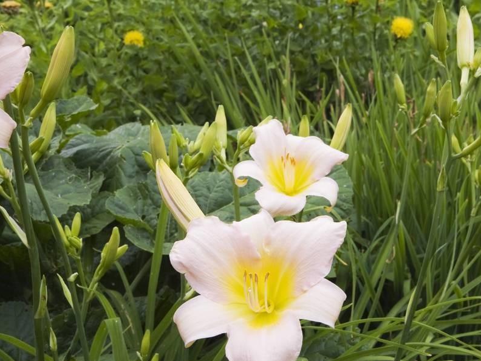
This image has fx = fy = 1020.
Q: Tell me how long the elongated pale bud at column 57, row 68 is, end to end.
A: 7.9 centimetres
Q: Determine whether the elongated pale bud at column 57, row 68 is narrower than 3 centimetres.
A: yes
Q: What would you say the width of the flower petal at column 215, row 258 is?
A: 5.8 centimetres
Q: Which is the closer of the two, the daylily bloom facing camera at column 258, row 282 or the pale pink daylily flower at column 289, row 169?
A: the daylily bloom facing camera
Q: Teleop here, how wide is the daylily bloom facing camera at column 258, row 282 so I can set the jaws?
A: 12.6 centimetres
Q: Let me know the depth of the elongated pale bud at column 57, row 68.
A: 82.2 centimetres
